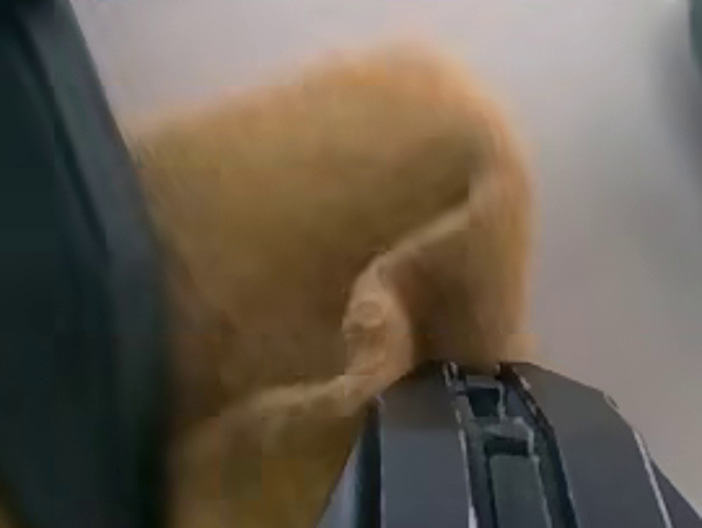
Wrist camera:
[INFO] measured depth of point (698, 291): 14.2cm
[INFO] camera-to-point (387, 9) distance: 16.3cm
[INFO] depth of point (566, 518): 6.8cm
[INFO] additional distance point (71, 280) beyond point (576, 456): 2.8cm
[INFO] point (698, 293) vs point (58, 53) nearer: point (58, 53)
